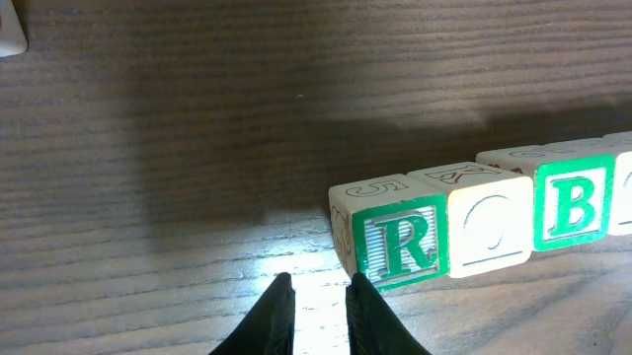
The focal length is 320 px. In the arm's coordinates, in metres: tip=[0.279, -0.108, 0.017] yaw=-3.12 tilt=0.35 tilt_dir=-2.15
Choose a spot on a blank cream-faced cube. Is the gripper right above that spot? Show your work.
Blank cream-faced cube: pixel (593, 146)
Where the gripper would land: (300, 254)
Gap right in the picture ≈ 0.108 m
Gap up in the picture ≈ 0.043 m
Picture right, in the arm's axes = (cos(yaw), sin(yaw)) = (cos(-3.12), sin(-3.12)) = (-1.000, -0.022)
Picture up, in the arm's axes = (-sin(yaw), cos(yaw)) = (0.022, -1.000)
Move = gap right × picture right + gap up × picture up = 0.108 × (-1.000, -0.022) + 0.043 × (0.022, -1.000) = (-0.107, -0.045) m
Target = tip + move = (0.279, -0.108) + (-0.107, -0.045) = (0.172, -0.153) m
Length of the move = √((-0.107)² + (-0.045)²) = 0.116 m
Lined up (within 0.02 m)? 0.116 ≥ 0.02, so no
